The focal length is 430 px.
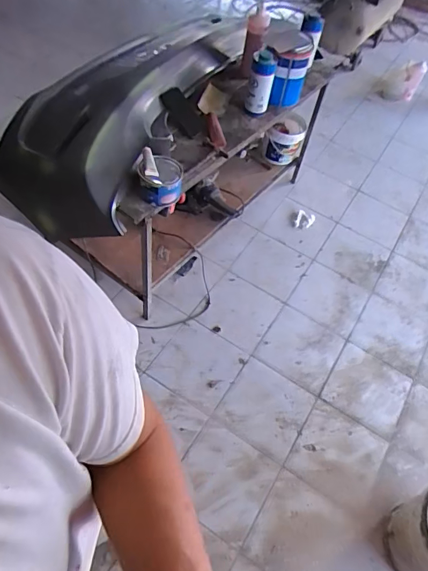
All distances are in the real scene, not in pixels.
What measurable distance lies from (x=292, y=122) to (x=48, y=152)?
122.9 cm

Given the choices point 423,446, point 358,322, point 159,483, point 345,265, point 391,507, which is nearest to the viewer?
point 159,483

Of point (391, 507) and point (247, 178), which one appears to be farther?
point (247, 178)

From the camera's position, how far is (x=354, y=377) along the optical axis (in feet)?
5.535

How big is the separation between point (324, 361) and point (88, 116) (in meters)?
1.260

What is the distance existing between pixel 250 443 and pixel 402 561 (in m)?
0.554

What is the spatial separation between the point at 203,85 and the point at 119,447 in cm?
155.3

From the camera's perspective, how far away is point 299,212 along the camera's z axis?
2152 millimetres

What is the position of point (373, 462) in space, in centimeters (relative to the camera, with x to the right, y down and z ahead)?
(56.2, 62.3, 150.8)

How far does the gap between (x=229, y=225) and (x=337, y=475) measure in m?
1.123

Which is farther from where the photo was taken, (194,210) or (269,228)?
(269,228)

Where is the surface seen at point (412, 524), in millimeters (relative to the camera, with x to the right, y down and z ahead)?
(561, 673, 1207)

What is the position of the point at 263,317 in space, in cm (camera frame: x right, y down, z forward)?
(20.6, 13.6, 179.8)

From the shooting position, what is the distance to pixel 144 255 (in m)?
1.452

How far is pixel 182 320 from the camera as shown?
1760 mm

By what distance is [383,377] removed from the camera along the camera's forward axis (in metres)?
1.698

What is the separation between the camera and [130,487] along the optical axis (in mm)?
394

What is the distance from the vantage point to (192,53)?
1588 mm

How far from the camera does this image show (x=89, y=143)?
1.315 m

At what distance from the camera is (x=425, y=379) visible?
1.715 metres

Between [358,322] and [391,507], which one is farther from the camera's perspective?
[358,322]

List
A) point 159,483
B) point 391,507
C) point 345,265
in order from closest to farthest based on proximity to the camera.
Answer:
point 159,483, point 391,507, point 345,265

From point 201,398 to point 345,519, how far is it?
0.616 meters
